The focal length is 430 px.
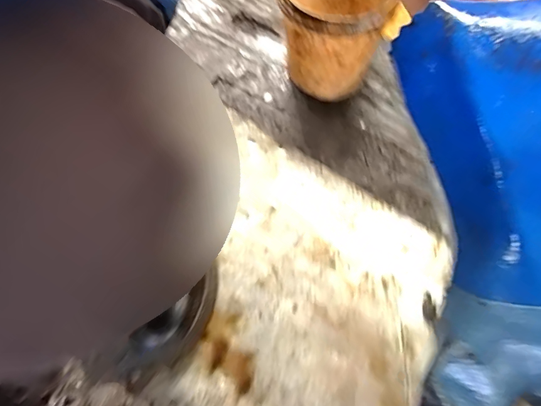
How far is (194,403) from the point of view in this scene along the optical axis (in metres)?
0.507

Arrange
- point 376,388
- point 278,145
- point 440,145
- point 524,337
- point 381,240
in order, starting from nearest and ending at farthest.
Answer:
1. point 524,337
2. point 440,145
3. point 376,388
4. point 381,240
5. point 278,145

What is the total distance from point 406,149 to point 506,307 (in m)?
0.513

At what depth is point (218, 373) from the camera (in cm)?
51.5

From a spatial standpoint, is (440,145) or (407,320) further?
(407,320)

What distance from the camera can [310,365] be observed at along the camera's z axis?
0.511m

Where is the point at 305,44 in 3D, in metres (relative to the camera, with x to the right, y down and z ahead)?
(0.049, -0.220, 0.569)

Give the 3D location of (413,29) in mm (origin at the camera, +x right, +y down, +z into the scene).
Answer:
(58, -71, 163)

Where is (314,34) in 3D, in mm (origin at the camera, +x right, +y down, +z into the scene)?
(59, -220, 534)

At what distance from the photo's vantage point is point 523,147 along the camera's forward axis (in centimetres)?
14.7

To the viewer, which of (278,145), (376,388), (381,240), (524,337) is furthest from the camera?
(278,145)

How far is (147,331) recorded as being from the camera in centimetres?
49.5

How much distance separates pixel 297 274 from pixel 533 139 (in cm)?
42.5

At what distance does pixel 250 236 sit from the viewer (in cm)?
57.7

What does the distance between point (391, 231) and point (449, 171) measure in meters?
0.403

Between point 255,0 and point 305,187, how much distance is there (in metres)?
0.394

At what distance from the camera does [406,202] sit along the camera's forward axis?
0.596 m

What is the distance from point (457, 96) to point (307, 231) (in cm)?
42.4

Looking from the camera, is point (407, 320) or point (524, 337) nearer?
point (524, 337)

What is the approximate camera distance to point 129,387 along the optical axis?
51.0cm

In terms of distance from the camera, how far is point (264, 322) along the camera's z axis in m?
0.537

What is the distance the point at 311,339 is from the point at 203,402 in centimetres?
13.6

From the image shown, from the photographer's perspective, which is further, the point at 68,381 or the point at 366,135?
the point at 366,135
